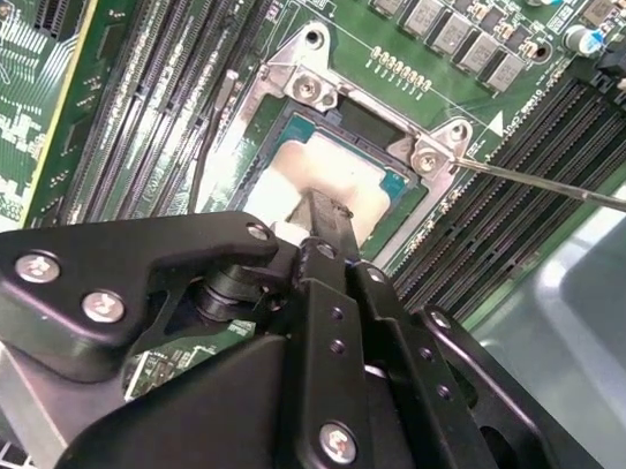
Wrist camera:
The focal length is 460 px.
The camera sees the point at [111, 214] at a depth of 6.4 in.
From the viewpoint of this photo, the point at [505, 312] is 7.5 in away.
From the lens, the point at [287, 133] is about 5.8 in away.
